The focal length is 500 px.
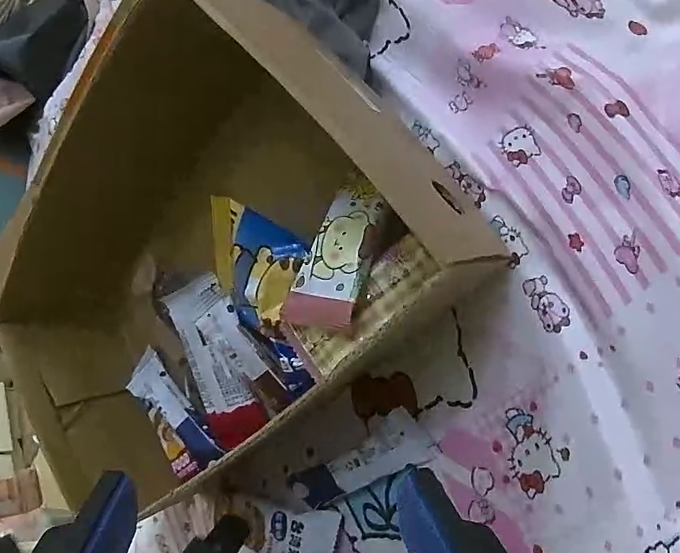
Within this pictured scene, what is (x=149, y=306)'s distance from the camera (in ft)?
1.144

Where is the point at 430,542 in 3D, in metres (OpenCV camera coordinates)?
(0.020, 0.052, 0.089)

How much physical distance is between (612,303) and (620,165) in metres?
0.055

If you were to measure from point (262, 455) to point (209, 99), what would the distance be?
0.221 meters

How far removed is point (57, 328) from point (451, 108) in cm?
31.8

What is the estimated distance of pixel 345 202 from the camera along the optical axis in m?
0.236

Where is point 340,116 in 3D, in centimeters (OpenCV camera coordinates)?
(0.1, -5.4, 16.5)

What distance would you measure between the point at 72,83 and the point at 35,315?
1.962ft

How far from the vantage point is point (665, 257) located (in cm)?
16.1

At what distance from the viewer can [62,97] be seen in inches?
29.71

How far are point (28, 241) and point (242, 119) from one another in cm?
15.5

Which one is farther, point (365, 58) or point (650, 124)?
point (365, 58)

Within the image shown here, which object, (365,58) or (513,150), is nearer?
(513,150)

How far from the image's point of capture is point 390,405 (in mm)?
249

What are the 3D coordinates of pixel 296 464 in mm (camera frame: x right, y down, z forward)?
(-25, 111, 282)

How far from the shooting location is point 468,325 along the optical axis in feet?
0.754

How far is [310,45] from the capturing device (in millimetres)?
231

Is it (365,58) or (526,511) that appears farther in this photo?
(365,58)

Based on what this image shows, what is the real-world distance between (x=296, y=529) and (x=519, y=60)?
267mm

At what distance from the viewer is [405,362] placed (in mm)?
249

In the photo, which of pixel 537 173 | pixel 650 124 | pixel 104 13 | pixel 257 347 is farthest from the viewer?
pixel 104 13

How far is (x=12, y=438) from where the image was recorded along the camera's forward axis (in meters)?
2.236

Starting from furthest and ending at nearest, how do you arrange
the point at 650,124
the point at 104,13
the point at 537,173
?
the point at 104,13
the point at 537,173
the point at 650,124
